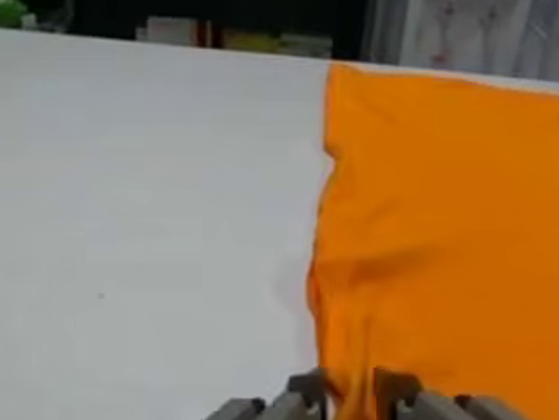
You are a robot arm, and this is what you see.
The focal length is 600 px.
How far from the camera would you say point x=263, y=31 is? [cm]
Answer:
The camera is 181.3 cm from point x=263, y=31.
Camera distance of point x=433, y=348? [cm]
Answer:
About 25.1 cm.
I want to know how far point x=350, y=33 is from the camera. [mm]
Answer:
Around 1802 mm.
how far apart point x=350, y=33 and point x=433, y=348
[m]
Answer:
That's roughly 1.663 m.
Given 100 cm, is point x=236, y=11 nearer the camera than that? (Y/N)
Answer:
N.
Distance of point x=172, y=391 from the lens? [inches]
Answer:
Looks like 8.9 in.
